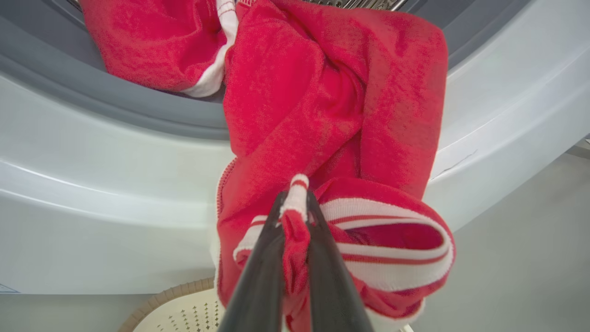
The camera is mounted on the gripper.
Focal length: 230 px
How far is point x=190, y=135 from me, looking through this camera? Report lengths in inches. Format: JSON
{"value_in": 5.8}
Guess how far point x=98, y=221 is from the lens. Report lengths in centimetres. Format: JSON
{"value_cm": 16.5}
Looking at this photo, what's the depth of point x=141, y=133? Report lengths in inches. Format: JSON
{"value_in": 5.4}
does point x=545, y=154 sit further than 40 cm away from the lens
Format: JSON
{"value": false}
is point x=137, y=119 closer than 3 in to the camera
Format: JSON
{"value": false}
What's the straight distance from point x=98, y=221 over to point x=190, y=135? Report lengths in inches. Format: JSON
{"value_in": 4.1}
